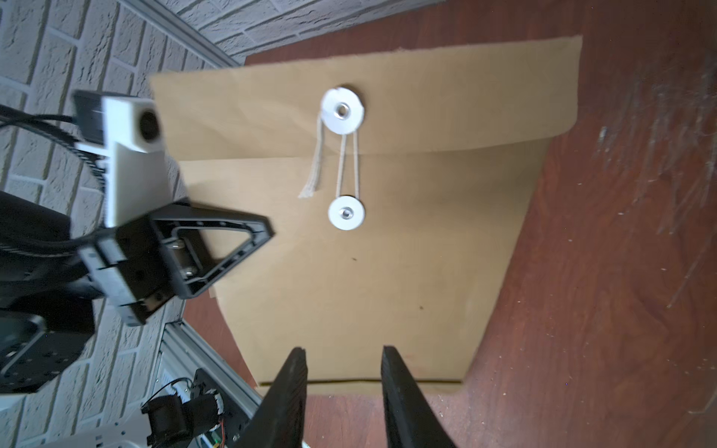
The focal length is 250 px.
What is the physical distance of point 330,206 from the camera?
6.75 inches

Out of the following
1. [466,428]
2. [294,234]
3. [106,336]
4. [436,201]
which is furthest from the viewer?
[106,336]

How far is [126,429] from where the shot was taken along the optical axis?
16.90 inches

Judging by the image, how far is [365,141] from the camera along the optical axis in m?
0.14

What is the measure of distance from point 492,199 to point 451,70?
8.0 cm

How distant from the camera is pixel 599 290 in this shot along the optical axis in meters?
0.25

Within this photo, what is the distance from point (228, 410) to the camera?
0.52 m

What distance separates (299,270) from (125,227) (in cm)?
12.5

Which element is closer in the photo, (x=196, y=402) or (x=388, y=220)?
(x=388, y=220)

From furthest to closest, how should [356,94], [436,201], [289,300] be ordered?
[289,300] > [436,201] > [356,94]

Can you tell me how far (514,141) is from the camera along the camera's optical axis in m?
0.14

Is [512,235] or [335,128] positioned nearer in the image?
[335,128]

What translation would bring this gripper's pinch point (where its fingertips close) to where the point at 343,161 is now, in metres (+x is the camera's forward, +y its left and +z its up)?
(0.058, 0.002, 0.084)

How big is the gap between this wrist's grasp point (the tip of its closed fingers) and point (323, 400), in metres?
0.38

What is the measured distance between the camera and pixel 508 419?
0.905 ft

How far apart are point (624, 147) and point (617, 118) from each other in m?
0.03

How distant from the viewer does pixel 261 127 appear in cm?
14.9

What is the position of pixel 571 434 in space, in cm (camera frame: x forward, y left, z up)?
(24.9, -22.4, -19.8)

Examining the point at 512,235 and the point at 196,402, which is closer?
the point at 512,235

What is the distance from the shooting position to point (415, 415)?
0.215 feet

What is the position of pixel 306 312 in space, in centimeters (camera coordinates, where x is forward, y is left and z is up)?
(22.2, 3.5, -7.6)

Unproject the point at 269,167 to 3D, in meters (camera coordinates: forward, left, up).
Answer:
(0.162, 0.049, 0.031)

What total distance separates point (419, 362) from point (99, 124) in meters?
0.33

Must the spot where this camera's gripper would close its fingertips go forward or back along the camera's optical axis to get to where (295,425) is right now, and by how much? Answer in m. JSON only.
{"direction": "back", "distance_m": 0.017}

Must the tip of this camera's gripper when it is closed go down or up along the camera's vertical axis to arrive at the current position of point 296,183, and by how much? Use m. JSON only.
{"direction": "up", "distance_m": 0.073}

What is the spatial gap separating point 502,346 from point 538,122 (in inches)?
9.99

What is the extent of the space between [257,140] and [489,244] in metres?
0.17
